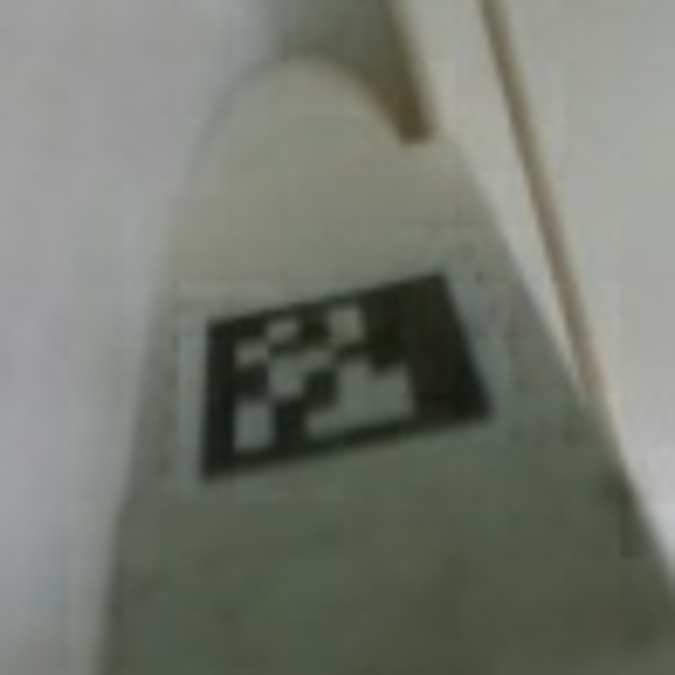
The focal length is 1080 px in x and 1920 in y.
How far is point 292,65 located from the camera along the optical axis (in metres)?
0.141

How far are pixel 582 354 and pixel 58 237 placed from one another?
6.7 centimetres

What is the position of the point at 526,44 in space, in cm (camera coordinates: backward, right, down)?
(-11.8, 2.0, -1.7)

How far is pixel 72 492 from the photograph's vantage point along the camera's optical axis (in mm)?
149

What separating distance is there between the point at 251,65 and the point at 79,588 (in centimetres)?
4.8

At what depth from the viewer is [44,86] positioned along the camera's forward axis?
5.49 inches

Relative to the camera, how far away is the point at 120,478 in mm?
149

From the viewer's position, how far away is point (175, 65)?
14.1cm

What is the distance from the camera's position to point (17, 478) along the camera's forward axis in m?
0.148

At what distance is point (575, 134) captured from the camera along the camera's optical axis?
0.120 meters

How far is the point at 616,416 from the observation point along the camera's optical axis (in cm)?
12.7

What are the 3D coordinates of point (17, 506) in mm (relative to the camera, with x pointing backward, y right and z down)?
(-148, -44, 13)

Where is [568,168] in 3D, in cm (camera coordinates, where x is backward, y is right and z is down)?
(-12.1, 2.5, -1.0)

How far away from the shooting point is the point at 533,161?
0.121m

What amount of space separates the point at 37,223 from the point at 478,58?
6.0cm
